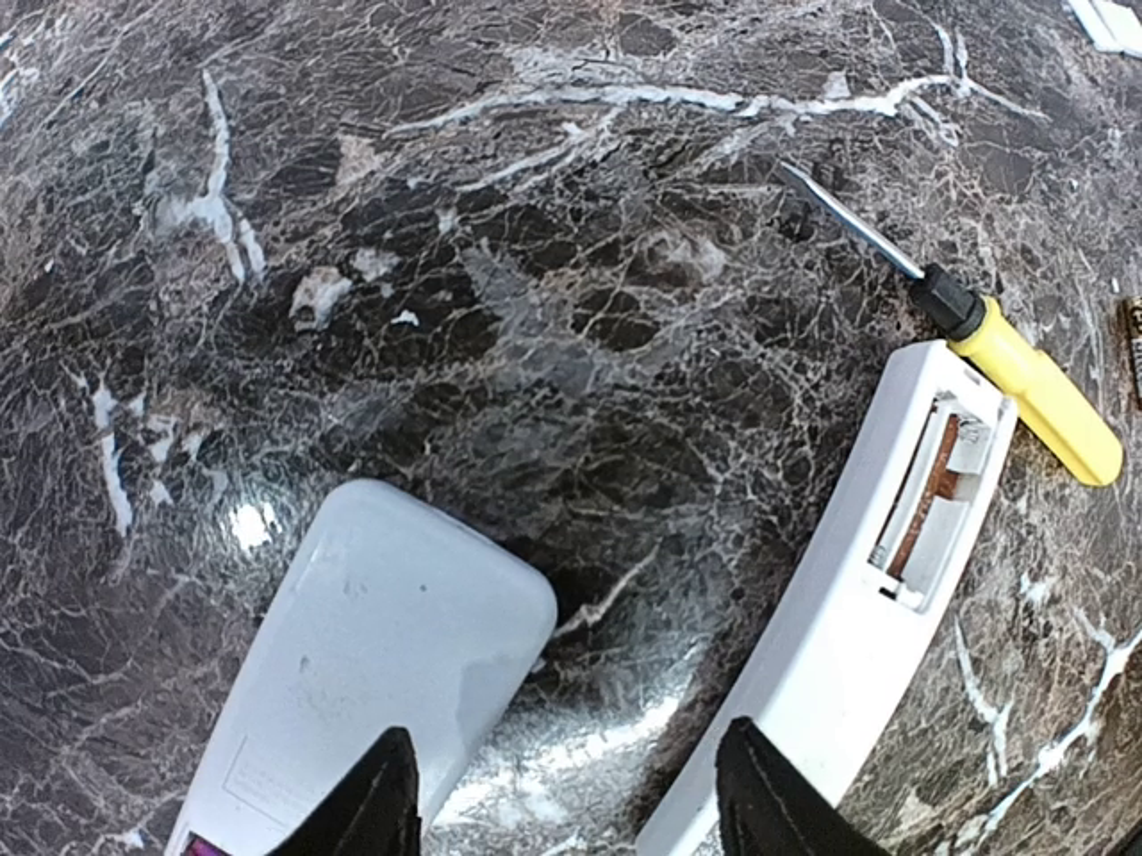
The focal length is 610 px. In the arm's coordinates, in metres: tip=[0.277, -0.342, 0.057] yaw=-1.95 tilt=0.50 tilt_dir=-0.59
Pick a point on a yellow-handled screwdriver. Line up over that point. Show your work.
Yellow-handled screwdriver: pixel (1057, 411)
Going straight down, the gripper lands at: (549, 676)
Offset right in the image ≈ 0.145 m
Offset up in the image ≈ 0.059 m
Image right, in the arm's axes = (cos(yaw), sin(yaw)) = (cos(-1.95), sin(-1.95)) = (-0.370, -0.929)
Image up, in the arm's axes = (-sin(yaw), cos(yaw)) = (0.929, -0.370)
Move = offset right · image right + offset up · image up = 0.145 · (-0.370, -0.929) + 0.059 · (0.929, -0.370) = (0.001, -0.157) m
Goal = tip + move = (0.277, -0.342) + (0.001, -0.157) = (0.278, -0.499) m
Distance to move = √(0.001² + (-0.157)²) = 0.157 m
Lined up before moving (within 0.02 m)? 0.157 ≥ 0.02, so no
